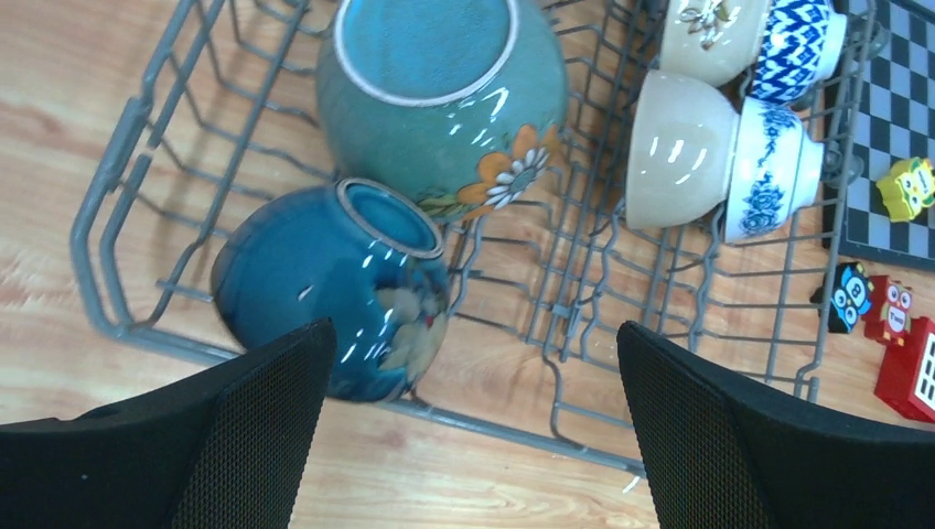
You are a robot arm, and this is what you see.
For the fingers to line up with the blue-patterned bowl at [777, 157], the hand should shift 0.212 meters to the right.
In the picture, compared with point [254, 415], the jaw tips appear higher.
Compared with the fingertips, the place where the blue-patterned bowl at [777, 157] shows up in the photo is higher.
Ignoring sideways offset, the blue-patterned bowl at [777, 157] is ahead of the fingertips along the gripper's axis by 0.199 meters.
